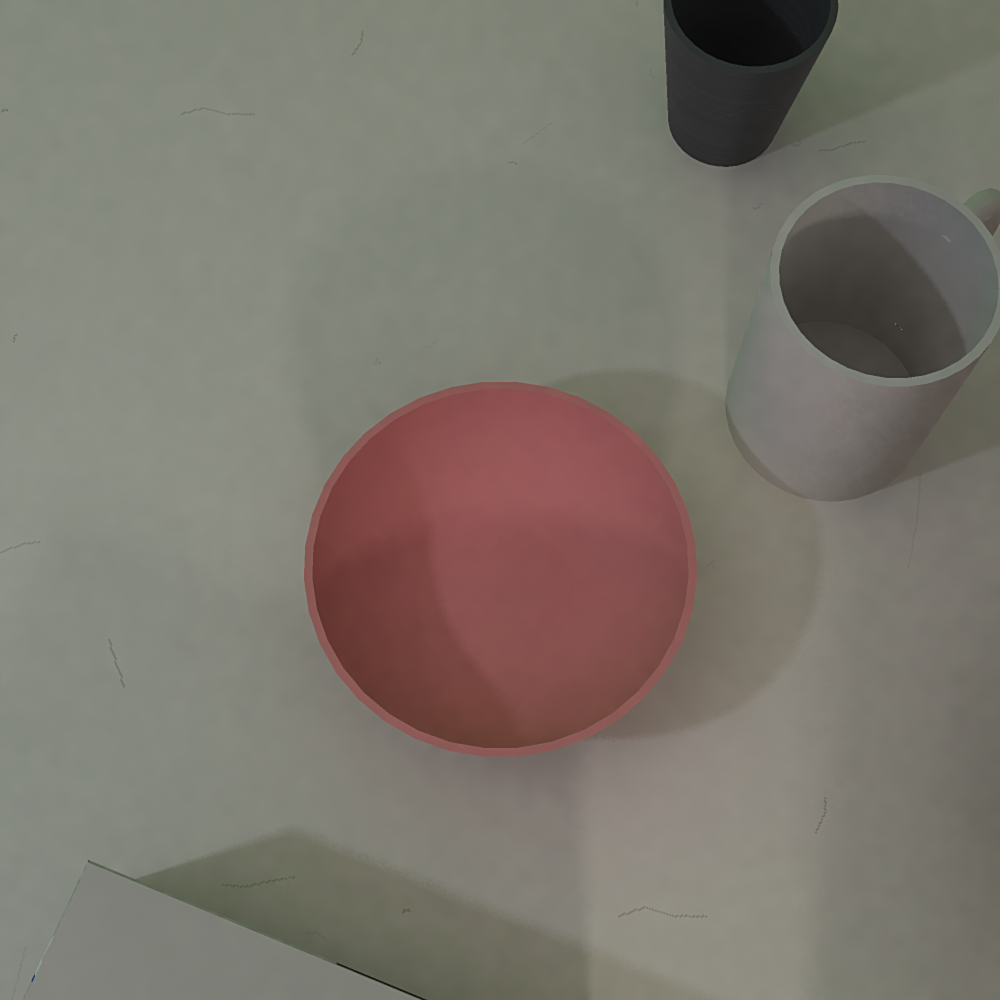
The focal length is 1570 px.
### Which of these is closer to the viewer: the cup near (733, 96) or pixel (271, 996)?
pixel (271, 996)

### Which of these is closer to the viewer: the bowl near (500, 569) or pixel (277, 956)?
pixel (277, 956)

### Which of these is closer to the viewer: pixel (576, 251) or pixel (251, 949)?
pixel (251, 949)

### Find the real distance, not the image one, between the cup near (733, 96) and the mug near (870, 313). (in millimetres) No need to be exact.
100mm

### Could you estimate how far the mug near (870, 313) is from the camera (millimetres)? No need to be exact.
618mm

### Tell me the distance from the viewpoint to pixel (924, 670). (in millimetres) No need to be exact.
589mm

